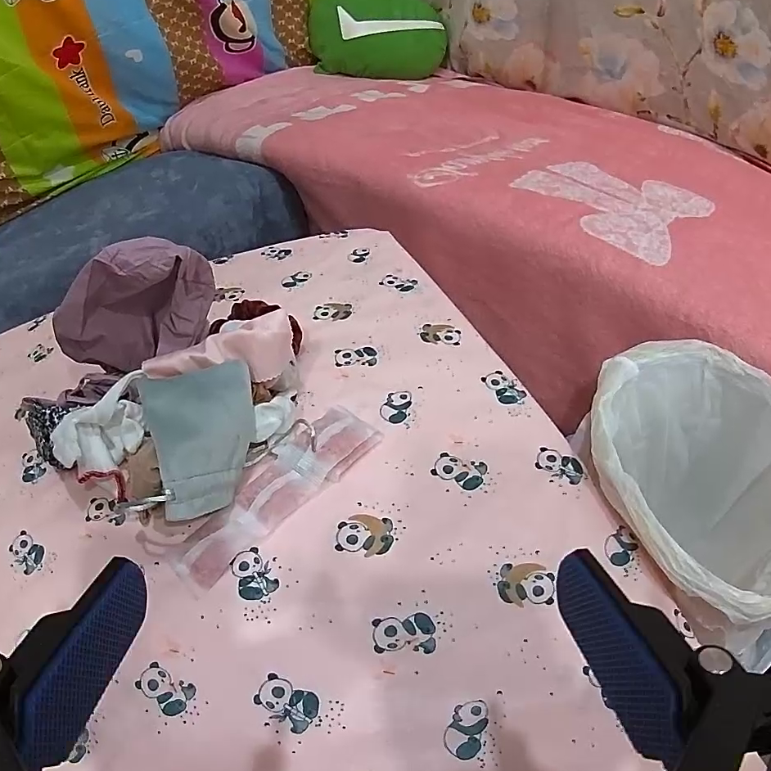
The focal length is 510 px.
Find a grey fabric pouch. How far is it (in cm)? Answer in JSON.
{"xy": [198, 413], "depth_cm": 29.3}
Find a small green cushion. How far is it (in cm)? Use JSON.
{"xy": [357, 37], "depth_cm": 97.9}
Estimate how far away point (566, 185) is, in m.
0.536
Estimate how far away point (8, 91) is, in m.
0.605
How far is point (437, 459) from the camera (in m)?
0.333
